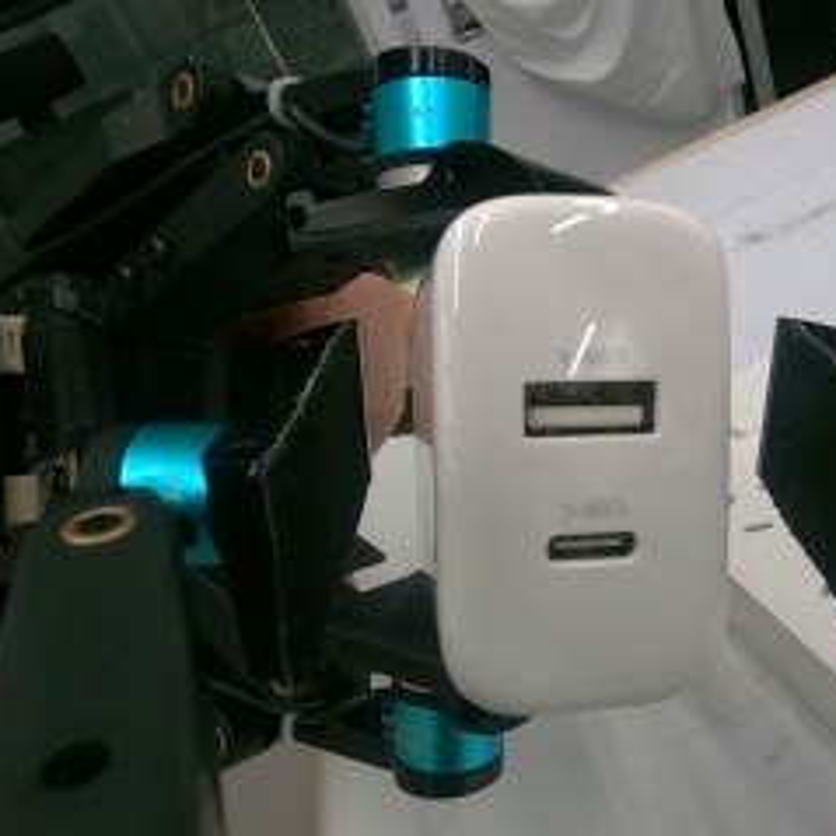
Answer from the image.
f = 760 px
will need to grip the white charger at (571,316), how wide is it Around 2.5 centimeters across.
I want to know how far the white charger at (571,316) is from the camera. 6.0 centimeters.
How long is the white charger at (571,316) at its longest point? 4.2 centimeters or so.
